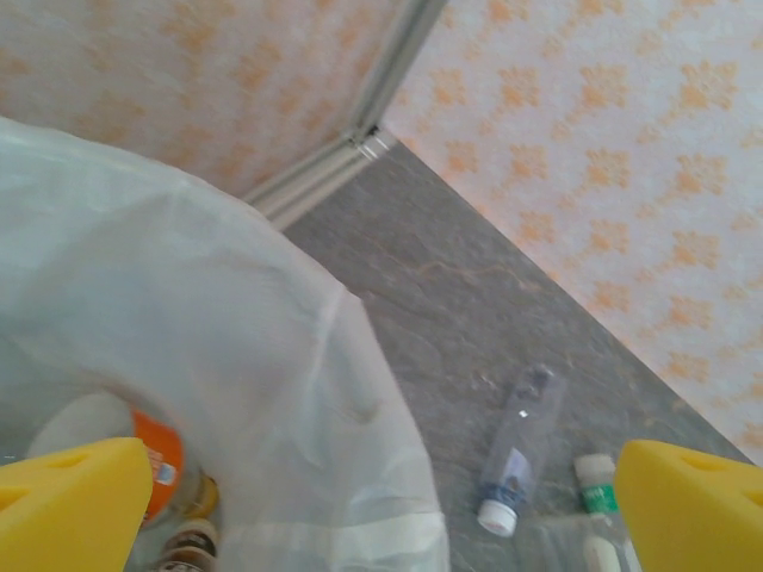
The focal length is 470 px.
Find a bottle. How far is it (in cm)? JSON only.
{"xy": [515, 464], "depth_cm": 45.4}
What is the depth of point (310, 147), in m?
0.647
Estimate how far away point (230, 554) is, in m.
0.294
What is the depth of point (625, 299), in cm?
64.1
